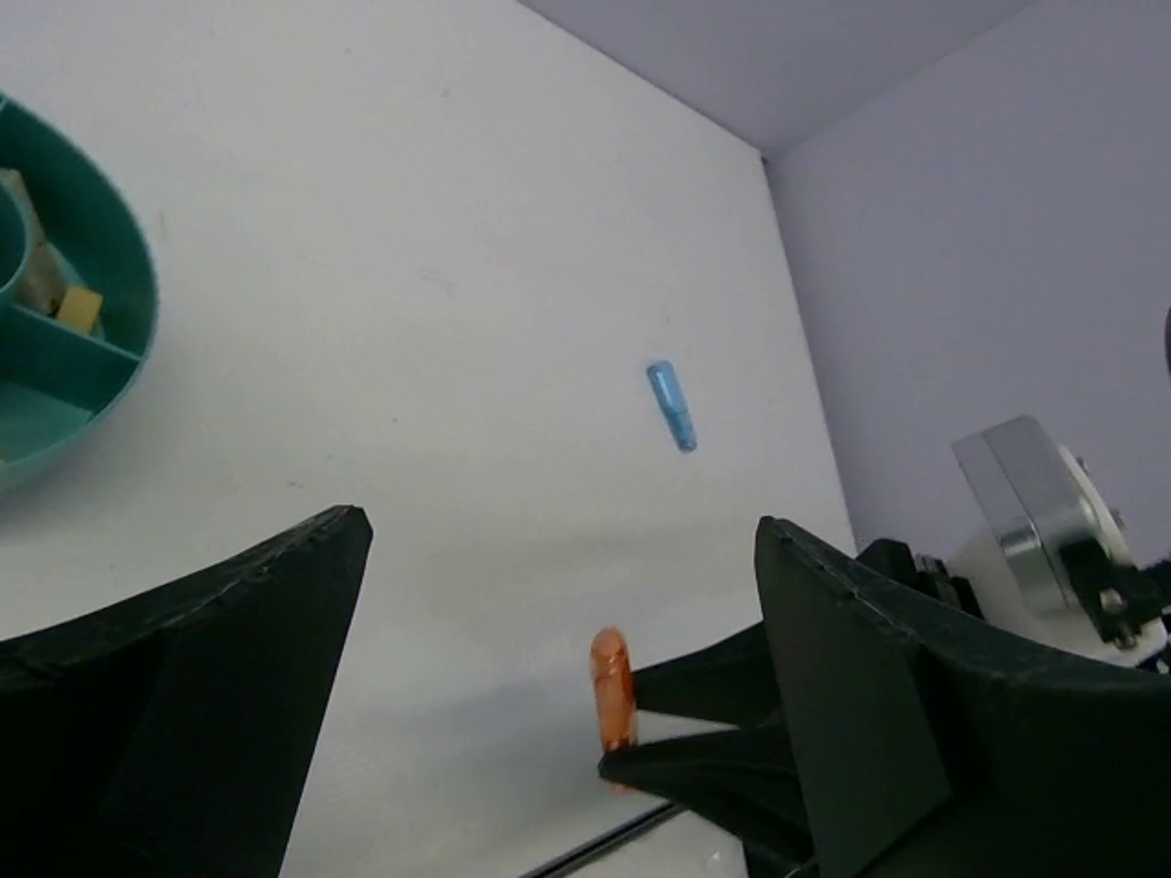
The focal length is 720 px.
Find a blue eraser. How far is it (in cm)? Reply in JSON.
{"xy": [668, 392], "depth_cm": 63.7}
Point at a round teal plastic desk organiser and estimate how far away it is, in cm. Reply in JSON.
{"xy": [63, 375], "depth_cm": 27.7}
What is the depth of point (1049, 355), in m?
0.751
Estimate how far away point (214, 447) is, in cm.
36.3
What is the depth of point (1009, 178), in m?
0.782
